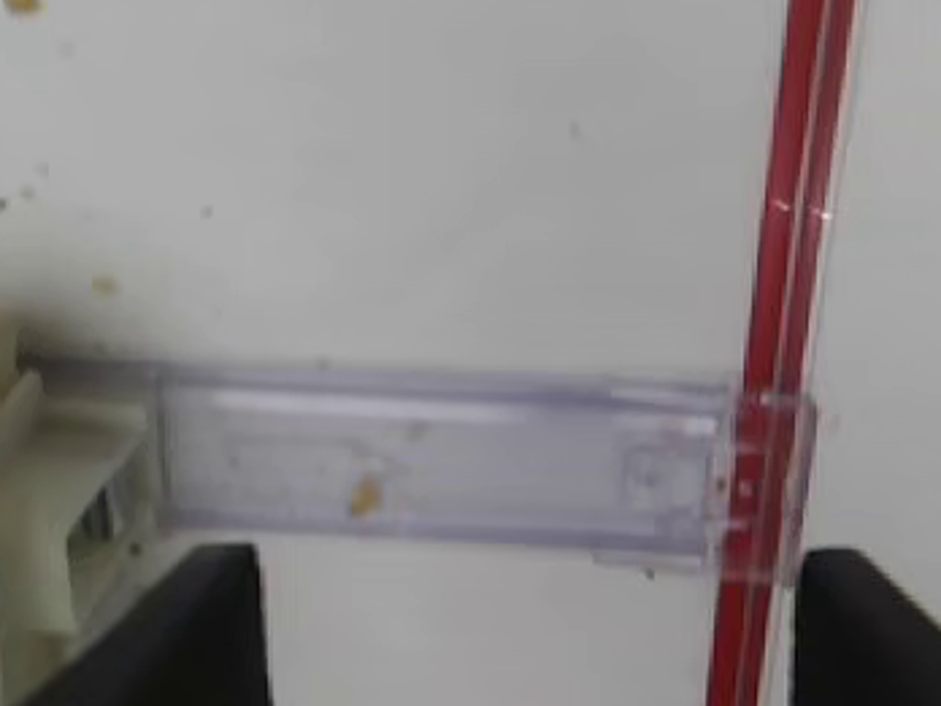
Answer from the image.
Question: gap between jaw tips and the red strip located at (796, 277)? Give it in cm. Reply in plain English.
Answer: Right now, the red strip located at (796, 277) is 12.1 centimeters from the gripper tips.

